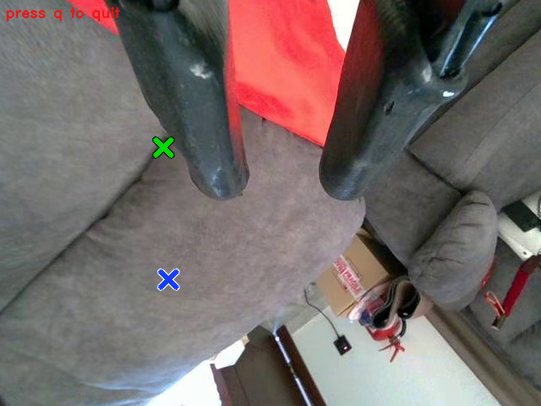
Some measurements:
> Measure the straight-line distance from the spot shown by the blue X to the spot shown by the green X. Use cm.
14.7 cm
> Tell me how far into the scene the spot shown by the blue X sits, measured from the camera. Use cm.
37.4 cm
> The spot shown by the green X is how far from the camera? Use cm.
36.6 cm
